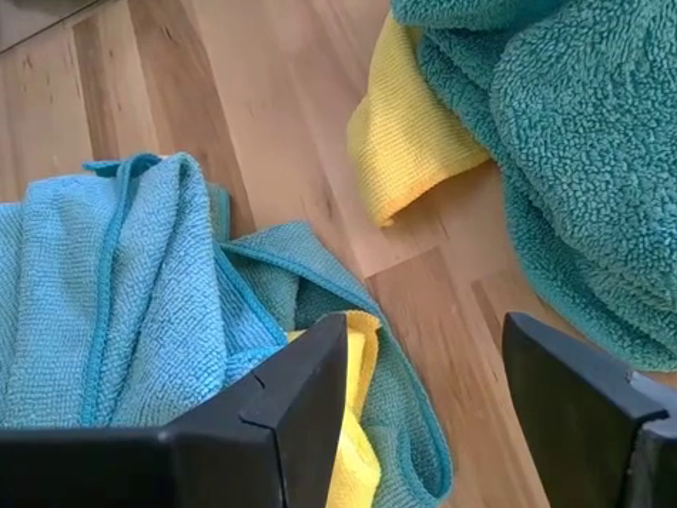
* **point (607, 274) camera range (cm):** 16
* **estimated depth of point (435, 66) (cm):** 20
* **point (215, 39) → point (408, 87) length (cm):** 14
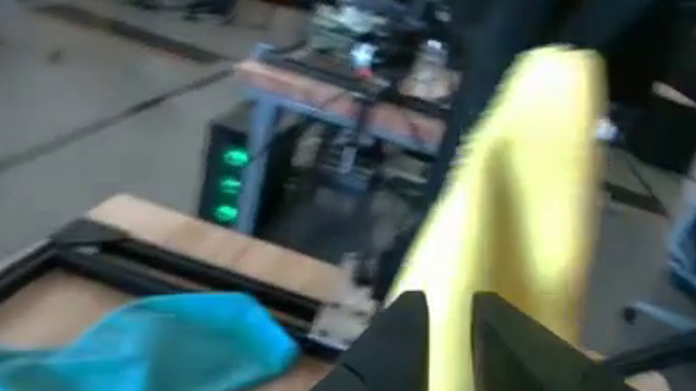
* **point (190, 298) camera range (cm):** 58
* **estimated depth of point (139, 358) (cm):** 49
* **point (139, 358) → point (190, 298) length (cm):** 10
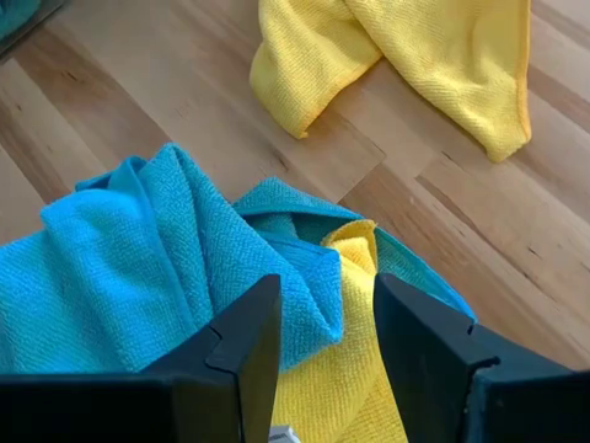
* **point (241, 25) camera range (cm):** 28
* **estimated depth of point (511, 80) (cm):** 23
* **point (157, 43) → point (219, 347) length (cm):** 27
